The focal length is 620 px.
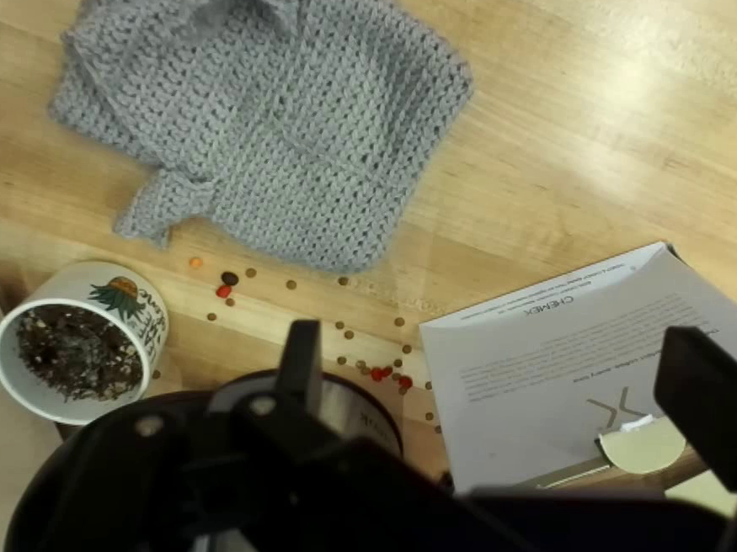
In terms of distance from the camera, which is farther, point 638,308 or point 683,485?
point 638,308

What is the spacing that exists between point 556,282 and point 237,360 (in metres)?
0.21

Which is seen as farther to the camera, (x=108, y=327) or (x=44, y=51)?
(x=108, y=327)

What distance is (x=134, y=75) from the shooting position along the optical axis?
29.8cm

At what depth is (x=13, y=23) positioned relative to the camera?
0.31 metres

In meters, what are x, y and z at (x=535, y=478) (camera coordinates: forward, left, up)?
(0.246, -0.067, -0.081)

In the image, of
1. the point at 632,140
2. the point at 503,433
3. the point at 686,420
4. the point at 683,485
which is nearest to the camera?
the point at 686,420

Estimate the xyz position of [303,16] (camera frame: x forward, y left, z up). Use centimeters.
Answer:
(28.0, 2.9, 11.7)

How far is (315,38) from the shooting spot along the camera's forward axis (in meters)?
0.29

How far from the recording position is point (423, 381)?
0.41 metres

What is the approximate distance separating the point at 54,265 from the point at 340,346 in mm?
178

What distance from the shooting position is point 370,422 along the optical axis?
399mm

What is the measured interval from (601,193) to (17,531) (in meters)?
0.33

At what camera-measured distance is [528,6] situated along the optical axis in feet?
1.03

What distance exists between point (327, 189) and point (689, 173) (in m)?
0.21

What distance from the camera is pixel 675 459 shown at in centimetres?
22.9

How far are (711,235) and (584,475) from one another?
0.674 feet

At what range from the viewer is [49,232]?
359mm

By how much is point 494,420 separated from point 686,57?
217mm

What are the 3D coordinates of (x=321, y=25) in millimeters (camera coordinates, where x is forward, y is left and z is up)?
(283, 22, 115)

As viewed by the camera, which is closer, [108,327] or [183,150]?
[183,150]

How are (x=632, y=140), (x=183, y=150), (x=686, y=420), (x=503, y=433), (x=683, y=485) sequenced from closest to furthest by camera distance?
(x=686, y=420) → (x=683, y=485) → (x=503, y=433) → (x=183, y=150) → (x=632, y=140)

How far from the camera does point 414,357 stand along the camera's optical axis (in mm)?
402
